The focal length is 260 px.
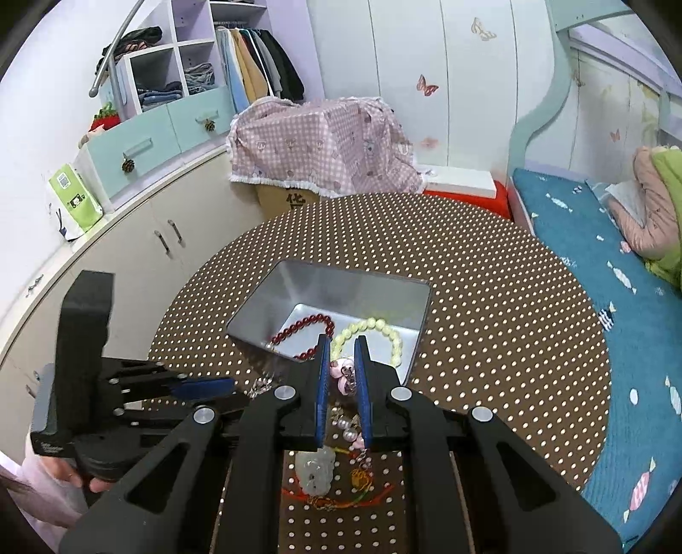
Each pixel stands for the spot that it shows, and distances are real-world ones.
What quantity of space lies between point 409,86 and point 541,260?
136.8 centimetres

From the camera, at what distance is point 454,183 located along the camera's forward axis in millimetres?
1214

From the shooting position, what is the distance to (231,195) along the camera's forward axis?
1065 millimetres

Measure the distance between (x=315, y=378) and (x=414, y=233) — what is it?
0.319 meters

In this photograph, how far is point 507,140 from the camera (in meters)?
1.125

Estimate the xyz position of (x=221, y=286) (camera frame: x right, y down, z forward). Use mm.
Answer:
(-167, 12, 345)

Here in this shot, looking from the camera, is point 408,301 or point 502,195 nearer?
point 408,301

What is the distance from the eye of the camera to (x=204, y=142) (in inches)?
37.24

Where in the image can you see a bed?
(597, 264)

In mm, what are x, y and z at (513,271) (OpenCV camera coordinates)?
(218, -8, 282)

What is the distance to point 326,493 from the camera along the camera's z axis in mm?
145

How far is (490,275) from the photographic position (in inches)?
11.20

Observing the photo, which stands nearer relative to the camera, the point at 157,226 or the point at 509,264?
the point at 509,264

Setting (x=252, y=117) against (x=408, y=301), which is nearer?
(x=408, y=301)

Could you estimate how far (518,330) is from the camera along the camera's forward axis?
8.74 inches

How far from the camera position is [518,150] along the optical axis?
3.636ft

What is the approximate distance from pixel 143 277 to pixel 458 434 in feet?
3.279

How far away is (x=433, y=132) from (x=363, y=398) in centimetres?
159.8
